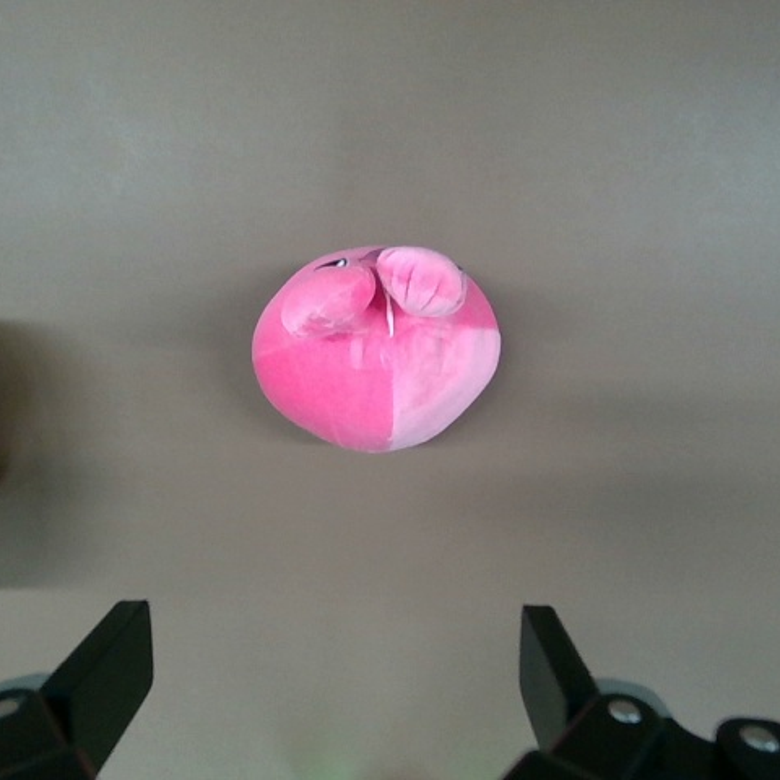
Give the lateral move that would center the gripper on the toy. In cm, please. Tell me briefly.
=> 0.9 cm to the right or so.
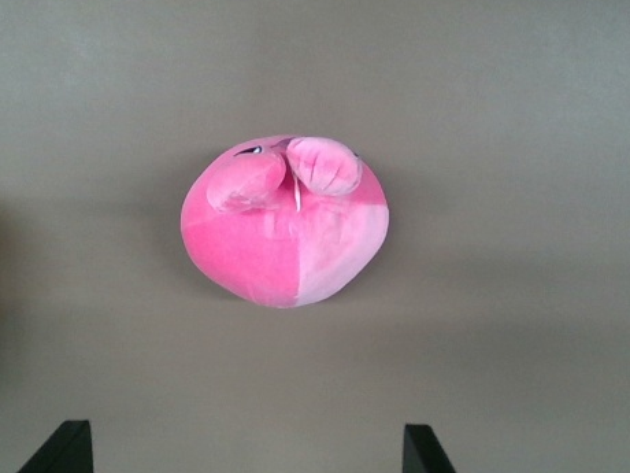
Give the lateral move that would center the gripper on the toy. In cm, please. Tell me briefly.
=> 1.1 cm to the right or so.
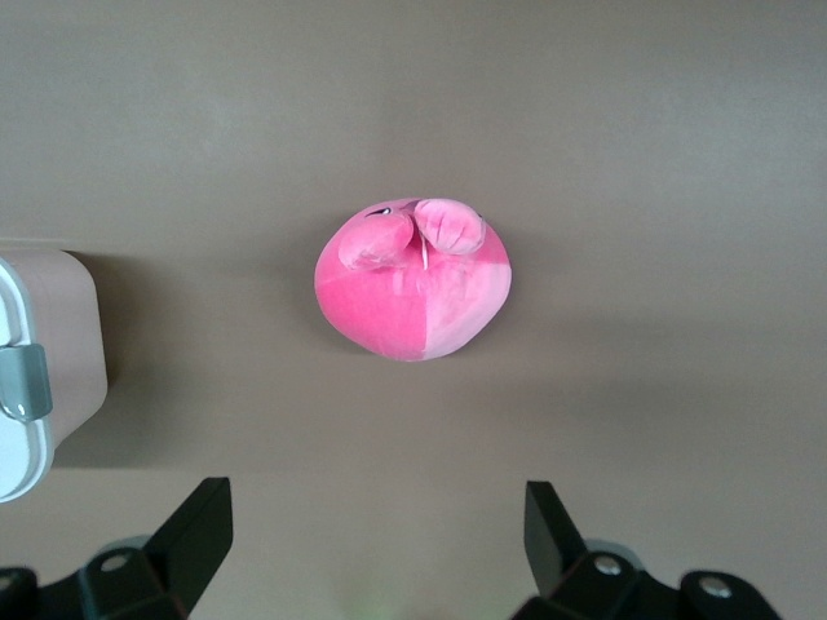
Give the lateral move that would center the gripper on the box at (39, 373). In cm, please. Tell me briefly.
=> 29.5 cm to the left or so.
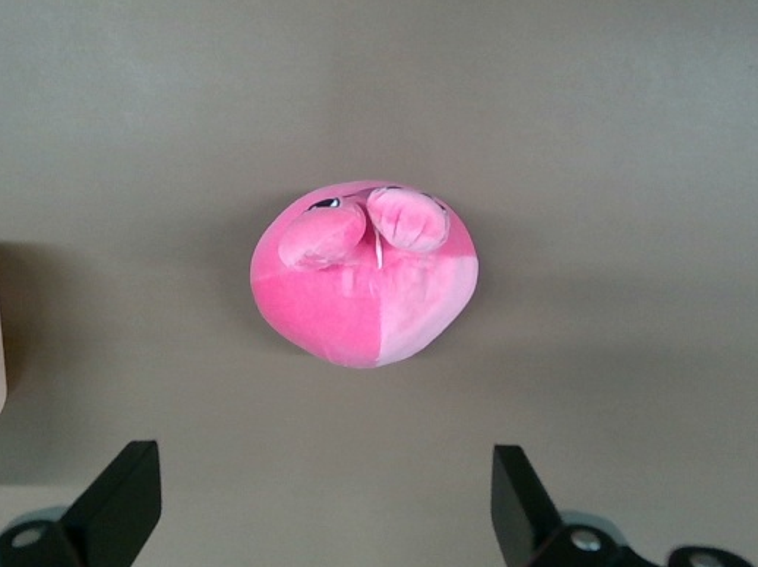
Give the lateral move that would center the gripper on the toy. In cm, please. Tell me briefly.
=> 0.9 cm to the right or so.
